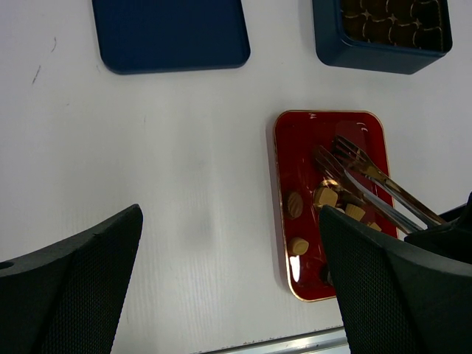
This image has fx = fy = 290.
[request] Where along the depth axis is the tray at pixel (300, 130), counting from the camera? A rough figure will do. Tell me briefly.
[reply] The camera is 392 mm from the tray at pixel (300, 130).
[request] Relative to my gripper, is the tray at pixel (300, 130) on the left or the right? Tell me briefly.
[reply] I'd say right.
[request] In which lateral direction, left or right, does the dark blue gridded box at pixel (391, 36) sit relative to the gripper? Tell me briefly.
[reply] Confirmed: right.
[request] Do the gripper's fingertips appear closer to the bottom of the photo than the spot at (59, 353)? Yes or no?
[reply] No.
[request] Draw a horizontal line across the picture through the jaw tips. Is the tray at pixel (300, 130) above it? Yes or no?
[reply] Yes.
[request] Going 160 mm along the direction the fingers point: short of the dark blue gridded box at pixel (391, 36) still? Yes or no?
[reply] Yes.
